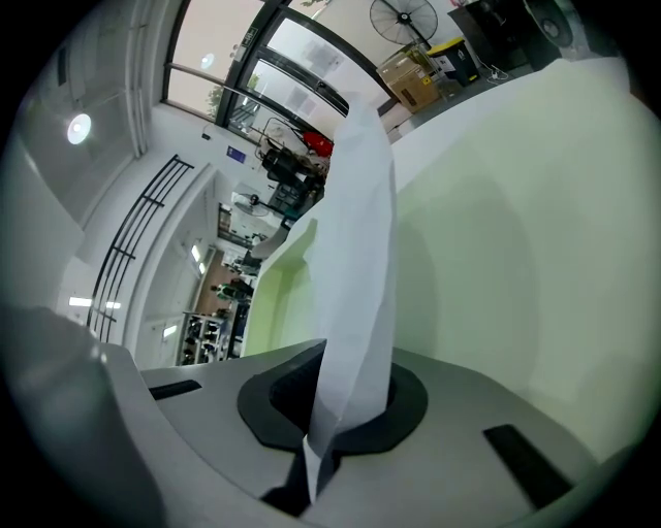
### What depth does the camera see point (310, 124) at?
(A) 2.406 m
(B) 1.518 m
(A) 2.406 m

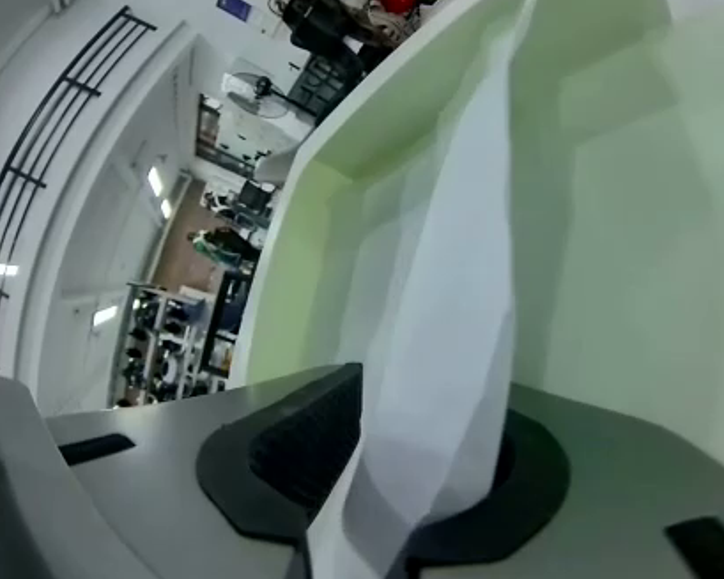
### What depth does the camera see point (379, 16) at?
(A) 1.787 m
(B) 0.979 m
(A) 1.787 m

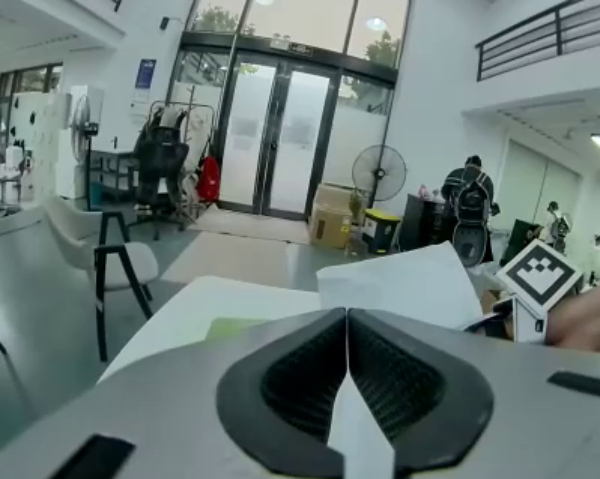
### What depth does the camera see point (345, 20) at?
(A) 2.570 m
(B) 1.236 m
(A) 2.570 m

